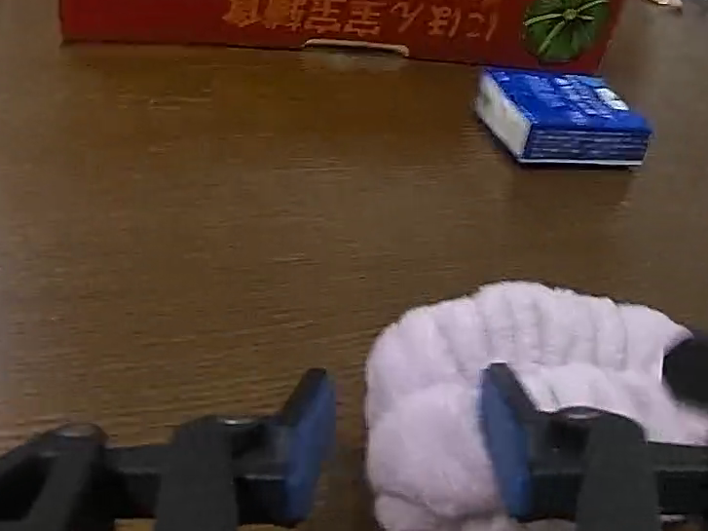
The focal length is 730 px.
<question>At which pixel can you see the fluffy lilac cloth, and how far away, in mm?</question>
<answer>(462, 385), 163 mm</answer>
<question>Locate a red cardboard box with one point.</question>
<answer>(317, 5)</answer>
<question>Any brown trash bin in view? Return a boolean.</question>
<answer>False</answer>
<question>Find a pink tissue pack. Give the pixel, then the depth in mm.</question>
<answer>Not in view</answer>
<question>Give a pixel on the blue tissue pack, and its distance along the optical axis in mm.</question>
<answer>(566, 116), 331 mm</answer>
